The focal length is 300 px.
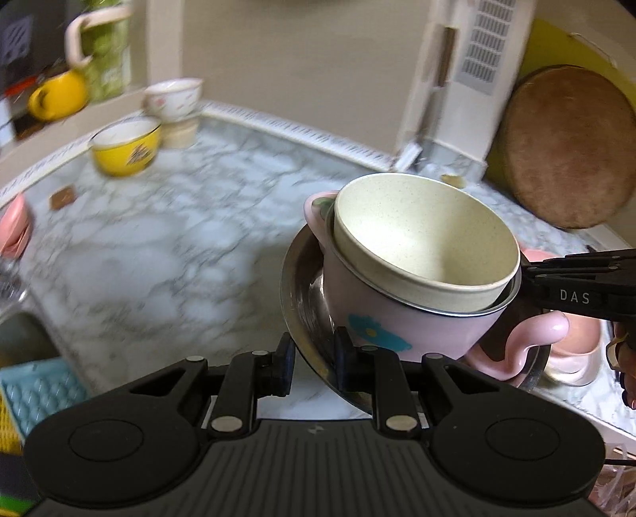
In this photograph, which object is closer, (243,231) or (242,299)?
(242,299)

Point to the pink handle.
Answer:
(537, 334)

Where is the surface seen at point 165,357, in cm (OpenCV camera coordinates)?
(-13.8, 8.5, 24.0)

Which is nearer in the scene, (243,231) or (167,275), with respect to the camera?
(167,275)

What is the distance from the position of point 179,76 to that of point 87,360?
58.1cm

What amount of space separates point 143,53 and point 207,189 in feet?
1.185

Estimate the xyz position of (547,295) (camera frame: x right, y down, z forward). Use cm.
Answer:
(14.9, 2.0, 14.7)

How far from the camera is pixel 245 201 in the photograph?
414 mm

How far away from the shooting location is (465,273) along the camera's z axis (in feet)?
0.588

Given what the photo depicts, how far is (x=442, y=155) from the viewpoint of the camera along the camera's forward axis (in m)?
0.584

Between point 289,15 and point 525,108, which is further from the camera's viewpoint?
point 525,108

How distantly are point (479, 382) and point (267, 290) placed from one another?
0.257 metres

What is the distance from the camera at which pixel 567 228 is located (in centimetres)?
52.1

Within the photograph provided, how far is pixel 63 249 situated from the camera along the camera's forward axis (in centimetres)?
30.2

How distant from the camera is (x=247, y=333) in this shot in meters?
0.272

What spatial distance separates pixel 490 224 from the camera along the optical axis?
16.8 cm

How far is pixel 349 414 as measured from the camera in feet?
0.755

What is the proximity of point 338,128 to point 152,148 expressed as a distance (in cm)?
31.1

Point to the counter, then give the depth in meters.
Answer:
(159, 239), 0.340 meters

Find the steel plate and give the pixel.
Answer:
[302,286]
